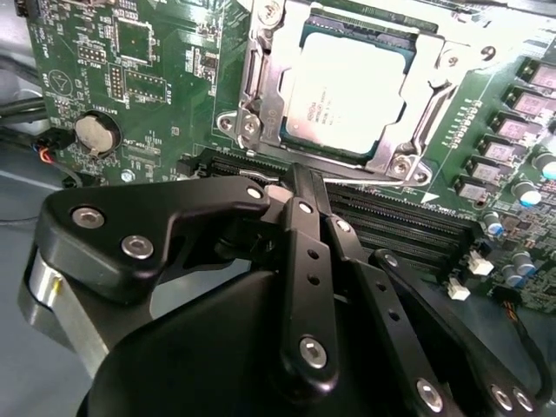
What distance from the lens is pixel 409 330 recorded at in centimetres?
8.4

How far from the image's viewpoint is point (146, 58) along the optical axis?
0.153m

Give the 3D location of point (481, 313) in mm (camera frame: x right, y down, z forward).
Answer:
(114, 60, 190)

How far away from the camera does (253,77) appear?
5.59 inches

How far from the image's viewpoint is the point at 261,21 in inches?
5.13

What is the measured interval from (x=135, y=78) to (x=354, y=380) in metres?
0.154

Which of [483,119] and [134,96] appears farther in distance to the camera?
[134,96]

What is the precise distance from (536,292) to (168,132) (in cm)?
21.7

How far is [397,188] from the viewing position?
0.550 ft

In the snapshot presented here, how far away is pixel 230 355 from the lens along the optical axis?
66mm

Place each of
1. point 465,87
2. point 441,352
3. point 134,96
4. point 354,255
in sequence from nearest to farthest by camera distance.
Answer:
1. point 441,352
2. point 354,255
3. point 465,87
4. point 134,96

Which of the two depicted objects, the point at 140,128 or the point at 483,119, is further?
the point at 140,128

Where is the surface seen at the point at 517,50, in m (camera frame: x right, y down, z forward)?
(0.089, -0.057, 0.125)

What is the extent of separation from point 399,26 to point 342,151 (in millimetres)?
54

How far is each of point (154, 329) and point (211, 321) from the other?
0.012m

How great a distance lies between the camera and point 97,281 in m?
0.069

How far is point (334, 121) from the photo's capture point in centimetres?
14.5

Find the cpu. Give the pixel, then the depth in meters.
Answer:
(351, 91), 0.137 meters
